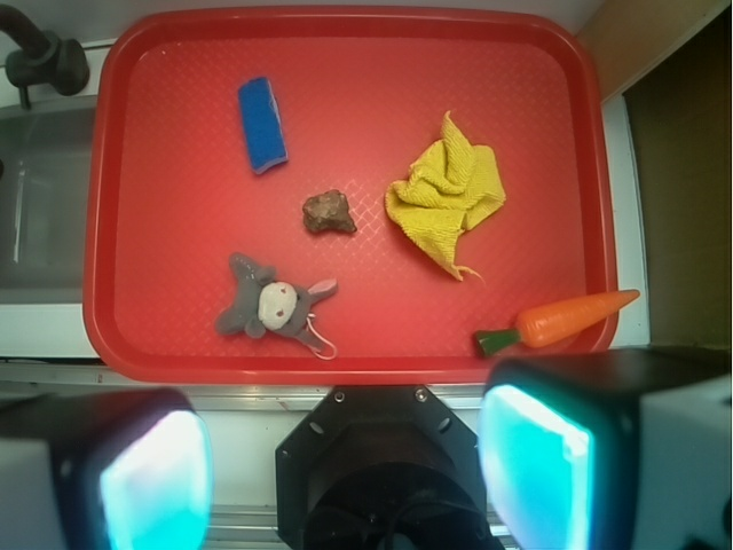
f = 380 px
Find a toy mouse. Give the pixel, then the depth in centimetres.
(272, 305), 27.9 cm
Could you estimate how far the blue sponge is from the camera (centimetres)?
31.0 cm.
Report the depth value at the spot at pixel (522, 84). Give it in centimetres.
32.4 cm.
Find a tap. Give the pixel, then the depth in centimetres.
(41, 57), 28.5 cm
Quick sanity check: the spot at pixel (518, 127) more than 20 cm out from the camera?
Yes.
